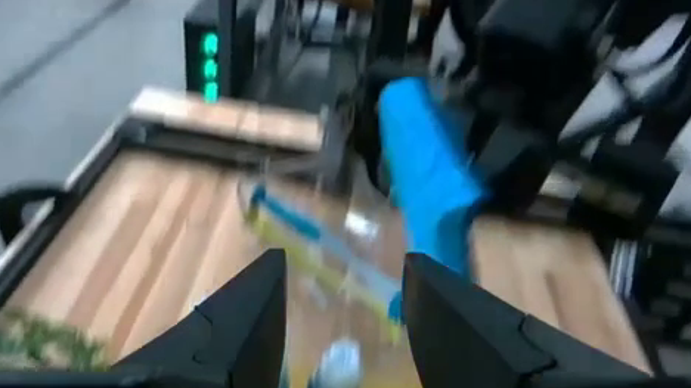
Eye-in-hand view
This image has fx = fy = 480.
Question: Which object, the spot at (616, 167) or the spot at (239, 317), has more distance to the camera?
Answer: the spot at (616, 167)

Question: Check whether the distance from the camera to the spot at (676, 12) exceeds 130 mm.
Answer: yes

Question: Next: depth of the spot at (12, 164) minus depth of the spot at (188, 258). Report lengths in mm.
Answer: ~1334 mm

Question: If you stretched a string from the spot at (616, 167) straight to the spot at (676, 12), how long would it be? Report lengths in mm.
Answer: ~99 mm

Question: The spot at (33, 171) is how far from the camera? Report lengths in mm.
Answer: ~1901 mm

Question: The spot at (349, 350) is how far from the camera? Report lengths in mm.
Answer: ~331 mm

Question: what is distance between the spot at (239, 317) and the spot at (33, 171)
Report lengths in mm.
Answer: ~2244 mm

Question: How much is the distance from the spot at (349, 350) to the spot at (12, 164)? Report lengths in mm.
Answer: ~2133 mm

